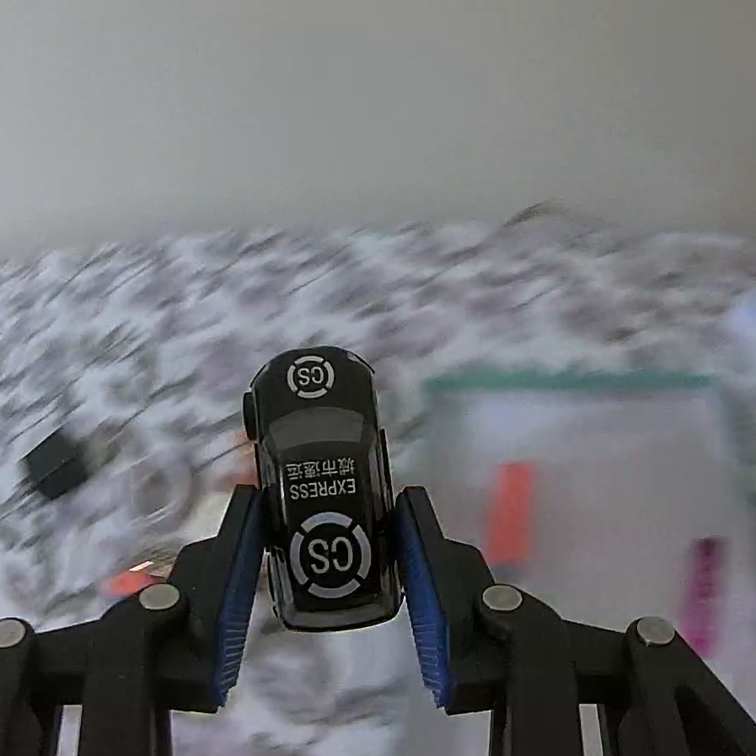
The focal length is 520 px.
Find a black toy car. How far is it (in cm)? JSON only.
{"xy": [320, 485], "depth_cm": 11.0}
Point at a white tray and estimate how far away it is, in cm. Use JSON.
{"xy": [567, 383], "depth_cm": 34.4}
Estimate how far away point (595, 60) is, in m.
0.38
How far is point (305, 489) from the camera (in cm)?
11.0
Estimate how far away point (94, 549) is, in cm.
33.3
